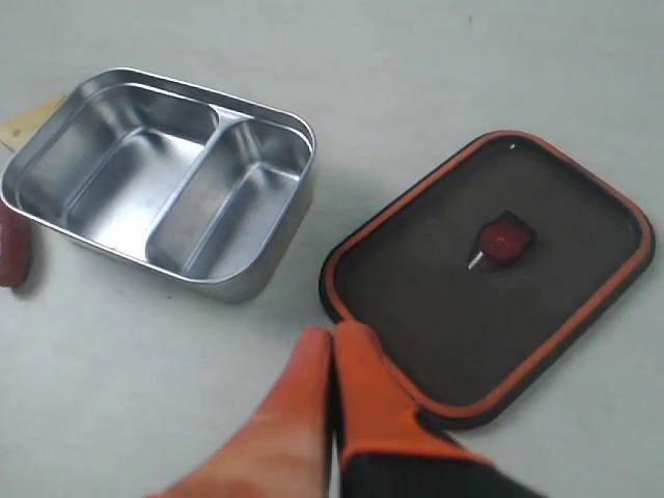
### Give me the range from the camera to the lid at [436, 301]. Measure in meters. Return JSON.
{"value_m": 0.357}

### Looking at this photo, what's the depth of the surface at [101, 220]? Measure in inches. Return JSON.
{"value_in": 16.5}

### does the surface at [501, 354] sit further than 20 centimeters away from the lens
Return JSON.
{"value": true}

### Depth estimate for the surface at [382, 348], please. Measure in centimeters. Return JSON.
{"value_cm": 34.3}

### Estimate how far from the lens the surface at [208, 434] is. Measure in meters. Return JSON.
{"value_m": 0.330}

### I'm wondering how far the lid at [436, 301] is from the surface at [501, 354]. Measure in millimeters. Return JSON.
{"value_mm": 54}

